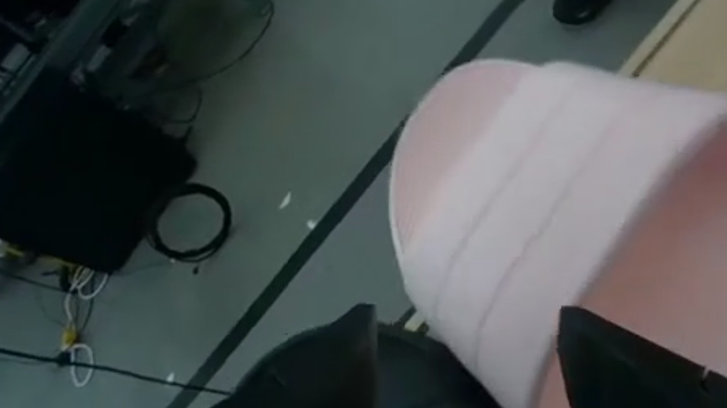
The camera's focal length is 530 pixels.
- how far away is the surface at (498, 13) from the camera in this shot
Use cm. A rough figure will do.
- 161 cm.
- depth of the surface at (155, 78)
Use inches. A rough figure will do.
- 103 in.
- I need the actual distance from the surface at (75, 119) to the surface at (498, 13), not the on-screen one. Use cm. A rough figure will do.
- 143 cm.
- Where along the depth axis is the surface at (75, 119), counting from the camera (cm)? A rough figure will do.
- 189 cm.
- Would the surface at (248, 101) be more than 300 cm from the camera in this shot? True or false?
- False.
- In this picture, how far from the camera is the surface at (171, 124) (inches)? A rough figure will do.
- 96 in.
